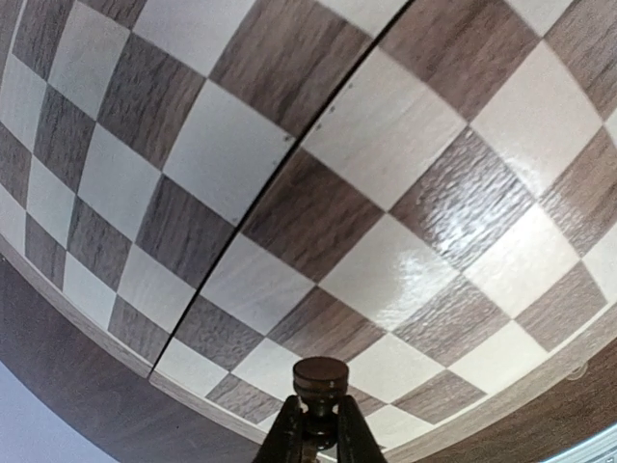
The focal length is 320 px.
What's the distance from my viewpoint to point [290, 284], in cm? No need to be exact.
10
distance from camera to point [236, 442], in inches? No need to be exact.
8
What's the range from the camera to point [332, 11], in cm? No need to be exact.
6
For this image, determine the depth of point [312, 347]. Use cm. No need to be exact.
11
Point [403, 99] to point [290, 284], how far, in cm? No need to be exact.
6
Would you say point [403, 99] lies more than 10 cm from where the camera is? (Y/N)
N.
